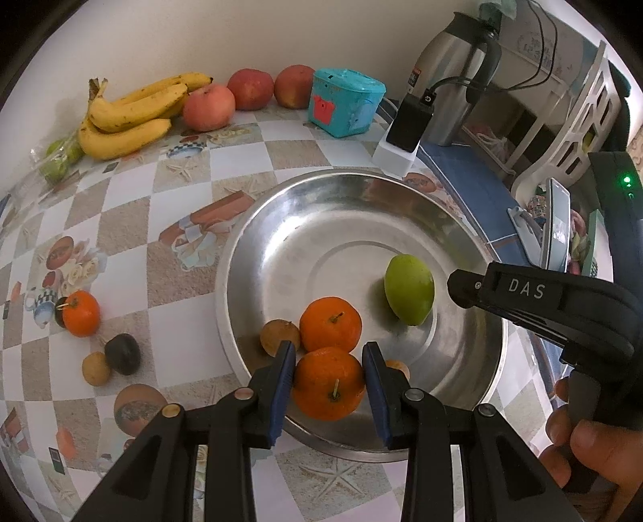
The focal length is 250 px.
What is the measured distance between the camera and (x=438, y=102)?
300mm

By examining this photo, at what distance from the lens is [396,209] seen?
229 millimetres

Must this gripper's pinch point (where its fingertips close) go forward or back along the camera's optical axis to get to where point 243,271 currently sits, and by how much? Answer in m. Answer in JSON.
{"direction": "forward", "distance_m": 0.029}

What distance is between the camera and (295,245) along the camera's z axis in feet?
0.654

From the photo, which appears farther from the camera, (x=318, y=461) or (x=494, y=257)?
(x=494, y=257)

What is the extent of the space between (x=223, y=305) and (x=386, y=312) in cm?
12.2

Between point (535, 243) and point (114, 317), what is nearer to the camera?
point (114, 317)

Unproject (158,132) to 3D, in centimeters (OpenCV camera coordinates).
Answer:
(-21.4, -19.4, 21.9)

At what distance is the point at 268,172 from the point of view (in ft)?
0.766

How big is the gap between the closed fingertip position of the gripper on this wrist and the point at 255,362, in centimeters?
4.3

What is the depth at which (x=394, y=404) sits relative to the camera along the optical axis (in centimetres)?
7.4

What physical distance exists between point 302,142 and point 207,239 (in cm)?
17.6

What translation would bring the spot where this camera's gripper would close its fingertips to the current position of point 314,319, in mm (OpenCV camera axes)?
(-7, -13, 16)

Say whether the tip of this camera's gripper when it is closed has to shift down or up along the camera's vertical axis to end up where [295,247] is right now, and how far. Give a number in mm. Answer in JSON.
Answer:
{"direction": "up", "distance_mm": 63}

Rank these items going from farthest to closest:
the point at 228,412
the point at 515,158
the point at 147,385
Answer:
the point at 515,158 > the point at 147,385 > the point at 228,412

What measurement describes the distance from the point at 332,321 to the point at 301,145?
0.229 m

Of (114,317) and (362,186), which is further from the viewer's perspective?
(362,186)

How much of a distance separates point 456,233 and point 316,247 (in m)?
0.138

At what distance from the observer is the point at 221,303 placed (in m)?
0.136

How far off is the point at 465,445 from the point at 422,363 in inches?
4.73

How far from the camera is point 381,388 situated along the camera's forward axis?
83 millimetres

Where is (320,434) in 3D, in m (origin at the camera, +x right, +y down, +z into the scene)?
(-0.003, 0.082, 0.116)

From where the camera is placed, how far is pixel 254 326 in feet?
0.511

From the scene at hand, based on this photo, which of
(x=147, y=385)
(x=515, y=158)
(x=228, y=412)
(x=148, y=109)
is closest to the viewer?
(x=228, y=412)

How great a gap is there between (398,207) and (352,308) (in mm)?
130

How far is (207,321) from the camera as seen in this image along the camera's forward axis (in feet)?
0.525

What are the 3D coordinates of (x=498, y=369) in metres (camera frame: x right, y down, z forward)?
(0.135, 0.068, 0.149)
